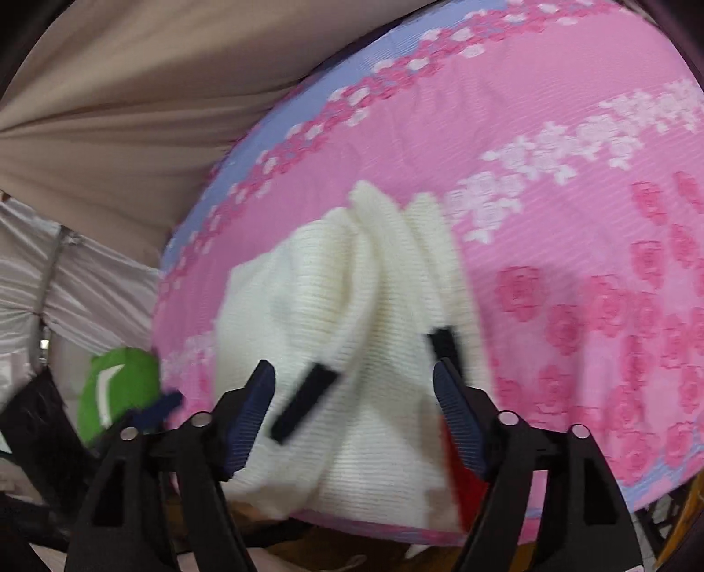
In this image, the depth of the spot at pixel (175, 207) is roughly 742 mm.
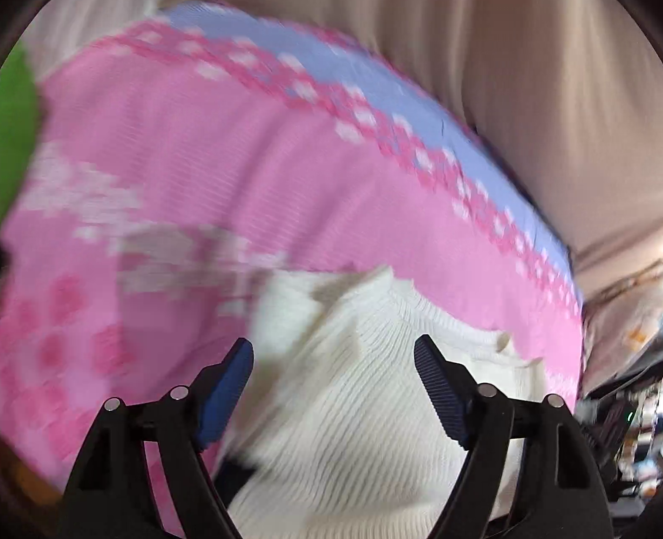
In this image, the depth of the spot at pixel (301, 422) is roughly 149 mm.
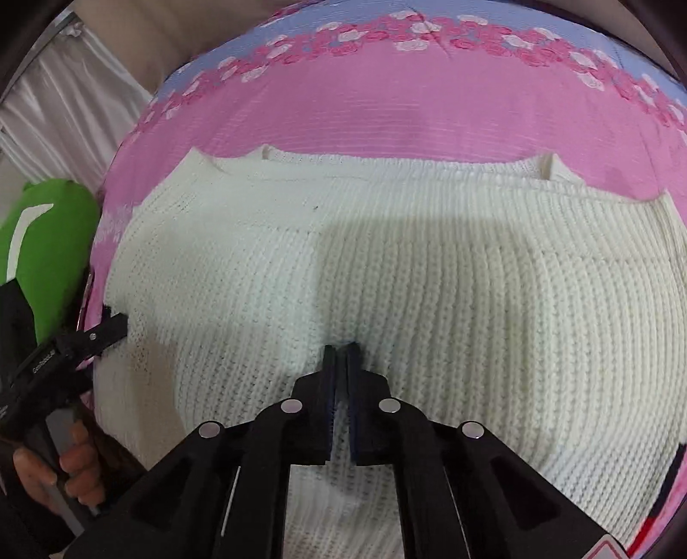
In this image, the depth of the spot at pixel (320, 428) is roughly 68 mm.
